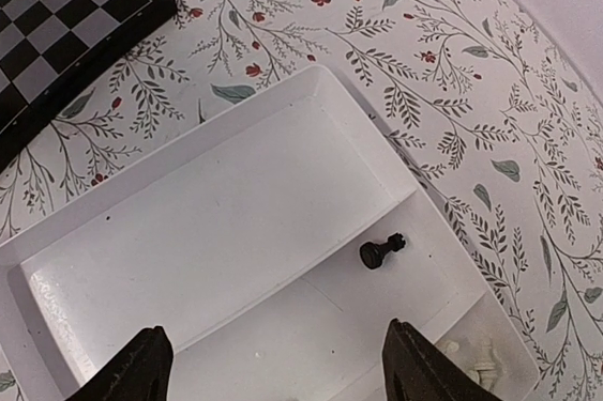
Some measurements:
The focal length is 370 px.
Query: Is the white tray seen at [194, 242] sitting left or right of the fingertips?
Result: left
Query: Where is the black pawn seen at [372, 252] left-right relative to the gripper fingers, and how far (metres)? No need to be exact. Positive means left.
Result: -0.06
Query: Report the distance the white tray seen at [194, 242] lies ahead of the fingertips along the gripper's heading. [metres] No need to be exact.
Result: 0.11
